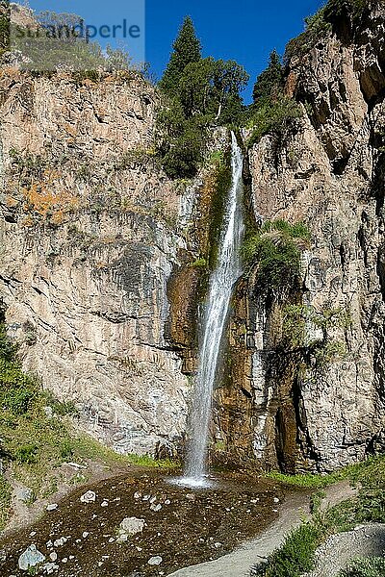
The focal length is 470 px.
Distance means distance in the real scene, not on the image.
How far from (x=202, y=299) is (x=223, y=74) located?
630 inches

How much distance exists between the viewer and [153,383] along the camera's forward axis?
56.7 feet

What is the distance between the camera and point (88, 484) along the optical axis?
1435 cm

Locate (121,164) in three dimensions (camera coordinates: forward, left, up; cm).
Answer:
(2114, 320, 559)

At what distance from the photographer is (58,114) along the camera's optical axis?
2152 cm

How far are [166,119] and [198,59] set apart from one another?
34.8 feet

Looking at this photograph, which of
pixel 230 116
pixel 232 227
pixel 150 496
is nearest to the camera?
pixel 150 496

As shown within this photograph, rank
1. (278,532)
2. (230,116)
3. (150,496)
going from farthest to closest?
(230,116)
(150,496)
(278,532)

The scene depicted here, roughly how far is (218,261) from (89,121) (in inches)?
367

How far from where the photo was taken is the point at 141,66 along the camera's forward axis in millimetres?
24188

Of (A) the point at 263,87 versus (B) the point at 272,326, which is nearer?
(B) the point at 272,326

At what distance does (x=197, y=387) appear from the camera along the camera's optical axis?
16.8 metres

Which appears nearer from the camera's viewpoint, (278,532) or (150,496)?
(278,532)

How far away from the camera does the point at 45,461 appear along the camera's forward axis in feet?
48.5

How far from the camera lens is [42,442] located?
1556 centimetres

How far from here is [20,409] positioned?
1659 cm

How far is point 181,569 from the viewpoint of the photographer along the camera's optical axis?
973 cm

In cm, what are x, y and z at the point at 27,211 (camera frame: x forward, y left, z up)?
(1948, 687, 323)

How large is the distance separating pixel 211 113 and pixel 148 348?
14.8 metres

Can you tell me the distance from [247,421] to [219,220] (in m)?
8.69

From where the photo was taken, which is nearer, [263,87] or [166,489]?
[166,489]

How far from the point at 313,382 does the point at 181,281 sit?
646cm

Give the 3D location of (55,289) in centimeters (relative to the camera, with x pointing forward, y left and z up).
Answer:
(1852, 543, -6)
